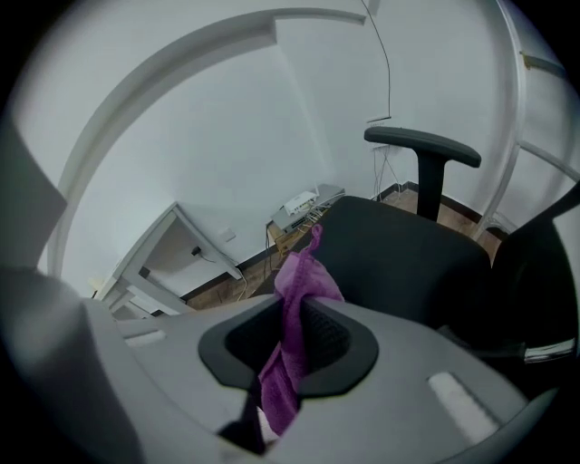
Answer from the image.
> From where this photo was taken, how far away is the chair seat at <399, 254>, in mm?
217 millimetres
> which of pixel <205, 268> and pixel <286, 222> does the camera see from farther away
pixel <205, 268>
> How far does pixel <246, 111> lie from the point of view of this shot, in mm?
552 millimetres
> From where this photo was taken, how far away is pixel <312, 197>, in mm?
732 millimetres
